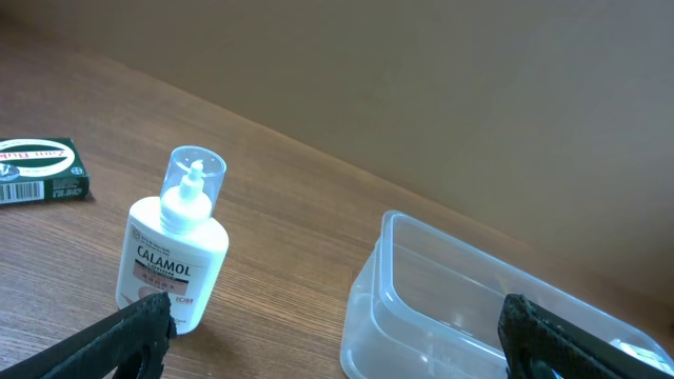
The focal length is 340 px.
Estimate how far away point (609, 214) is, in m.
0.671
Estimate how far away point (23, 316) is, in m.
0.212
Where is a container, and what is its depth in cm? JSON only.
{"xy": [432, 287], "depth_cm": 36.7}
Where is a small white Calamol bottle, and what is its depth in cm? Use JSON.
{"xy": [176, 240], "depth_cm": 19.3}
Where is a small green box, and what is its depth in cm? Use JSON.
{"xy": [43, 173], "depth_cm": 27.6}
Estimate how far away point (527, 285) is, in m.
0.349
